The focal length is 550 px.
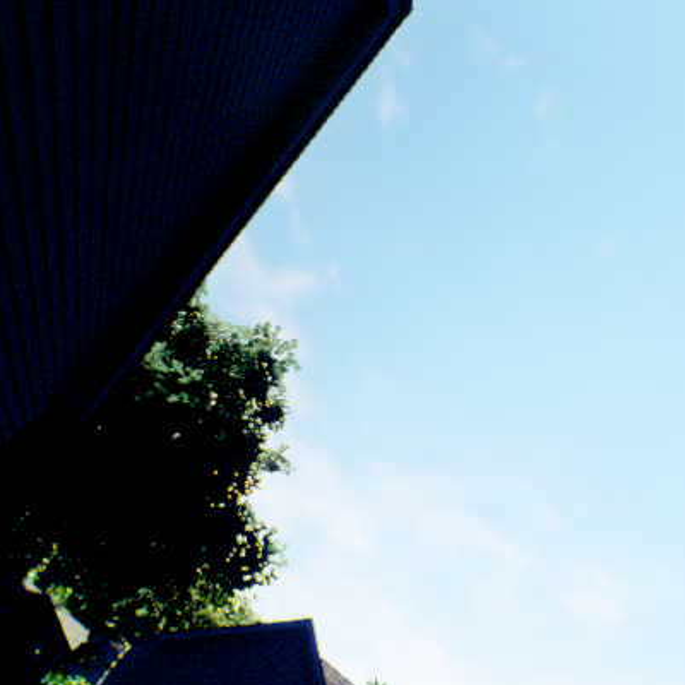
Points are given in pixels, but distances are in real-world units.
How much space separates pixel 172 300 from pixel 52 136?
355 cm

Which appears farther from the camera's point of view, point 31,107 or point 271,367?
point 271,367

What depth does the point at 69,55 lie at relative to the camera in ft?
11.8

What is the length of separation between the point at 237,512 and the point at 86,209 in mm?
43293

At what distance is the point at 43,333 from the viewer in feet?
20.2

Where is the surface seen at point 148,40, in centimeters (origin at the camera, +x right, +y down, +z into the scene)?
(-140, -222, 404)

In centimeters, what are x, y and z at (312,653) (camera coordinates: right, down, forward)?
(-132, 1464, 2664)

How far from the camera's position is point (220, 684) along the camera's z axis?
25161 mm

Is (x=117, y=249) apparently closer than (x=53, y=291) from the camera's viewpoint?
No

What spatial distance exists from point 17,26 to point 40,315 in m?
3.30

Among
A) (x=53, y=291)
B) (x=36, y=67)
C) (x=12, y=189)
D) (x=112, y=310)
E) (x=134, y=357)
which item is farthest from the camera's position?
(x=134, y=357)

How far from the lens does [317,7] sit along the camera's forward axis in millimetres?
5660

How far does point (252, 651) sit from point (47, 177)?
26825mm

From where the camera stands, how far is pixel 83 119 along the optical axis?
162 inches

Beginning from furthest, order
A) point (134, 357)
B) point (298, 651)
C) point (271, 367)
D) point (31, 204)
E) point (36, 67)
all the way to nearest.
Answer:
point (271, 367), point (298, 651), point (134, 357), point (31, 204), point (36, 67)

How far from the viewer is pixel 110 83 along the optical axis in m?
4.07

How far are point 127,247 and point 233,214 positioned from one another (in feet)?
4.59

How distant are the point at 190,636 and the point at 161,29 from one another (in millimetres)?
26570

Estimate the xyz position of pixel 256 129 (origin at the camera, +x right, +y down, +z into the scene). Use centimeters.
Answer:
(-103, -261, 666)

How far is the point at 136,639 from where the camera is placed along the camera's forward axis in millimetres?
33374

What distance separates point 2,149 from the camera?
3.74 m

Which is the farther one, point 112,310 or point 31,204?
point 112,310

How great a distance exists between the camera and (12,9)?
120 inches
